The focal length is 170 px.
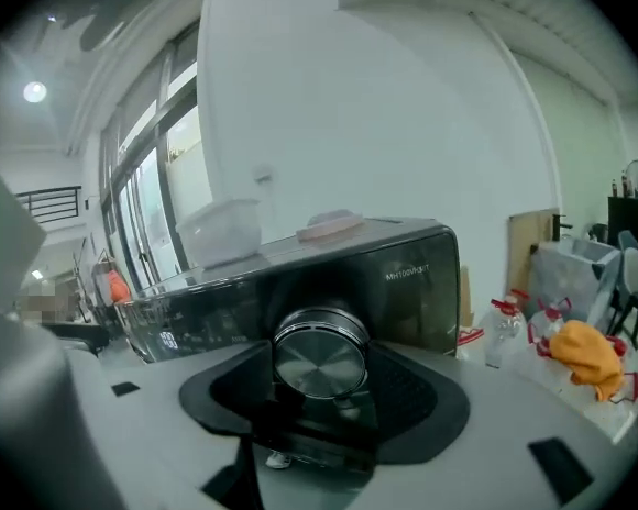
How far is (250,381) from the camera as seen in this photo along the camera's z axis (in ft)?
0.210

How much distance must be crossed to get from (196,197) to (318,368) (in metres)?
1.862

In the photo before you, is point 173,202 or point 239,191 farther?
point 173,202

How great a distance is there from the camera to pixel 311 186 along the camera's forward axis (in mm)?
845

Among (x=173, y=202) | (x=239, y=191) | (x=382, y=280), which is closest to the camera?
(x=382, y=280)

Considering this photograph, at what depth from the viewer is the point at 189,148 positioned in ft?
4.145

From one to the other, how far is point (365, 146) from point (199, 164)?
4.957 ft

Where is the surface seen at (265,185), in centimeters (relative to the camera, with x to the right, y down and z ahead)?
(-30.4, -40.1, 88.7)

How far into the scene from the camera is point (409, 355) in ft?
0.200

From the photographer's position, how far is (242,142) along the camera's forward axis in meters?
0.845

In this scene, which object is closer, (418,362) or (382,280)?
(418,362)

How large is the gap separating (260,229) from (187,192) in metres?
1.754

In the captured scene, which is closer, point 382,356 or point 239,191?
point 382,356

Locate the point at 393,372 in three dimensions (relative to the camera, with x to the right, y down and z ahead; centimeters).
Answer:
(3.4, 5.4, 6.2)

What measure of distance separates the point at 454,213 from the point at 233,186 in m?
1.286

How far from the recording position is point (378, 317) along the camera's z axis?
0.325ft

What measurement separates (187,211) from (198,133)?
803 mm

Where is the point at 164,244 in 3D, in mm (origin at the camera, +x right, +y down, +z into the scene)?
(-1891, -142, 1594)

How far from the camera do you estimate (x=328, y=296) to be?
0.102 m

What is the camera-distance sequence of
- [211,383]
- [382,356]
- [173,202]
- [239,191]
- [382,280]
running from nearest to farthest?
[211,383] < [382,356] < [382,280] < [239,191] < [173,202]

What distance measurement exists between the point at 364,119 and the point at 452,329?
3.227 ft

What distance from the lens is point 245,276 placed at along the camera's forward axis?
0.107 metres

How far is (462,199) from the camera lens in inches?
27.85
